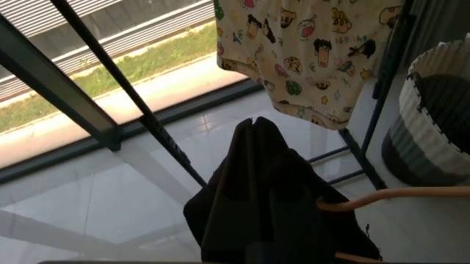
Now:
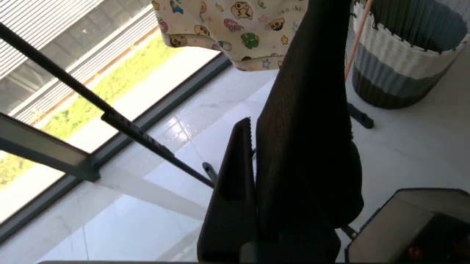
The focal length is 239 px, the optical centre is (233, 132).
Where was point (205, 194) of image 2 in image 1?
hidden
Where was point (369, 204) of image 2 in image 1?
out of view
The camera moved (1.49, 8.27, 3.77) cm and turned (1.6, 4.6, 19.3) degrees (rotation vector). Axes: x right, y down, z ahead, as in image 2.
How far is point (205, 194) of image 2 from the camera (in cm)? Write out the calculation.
Same point in image 1: hidden, so can't triangulate
Estimated depth: about 126.1 cm
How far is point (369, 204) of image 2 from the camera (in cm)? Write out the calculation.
Same point in image 1: out of view, so can't triangulate
Estimated depth: about 97.2 cm
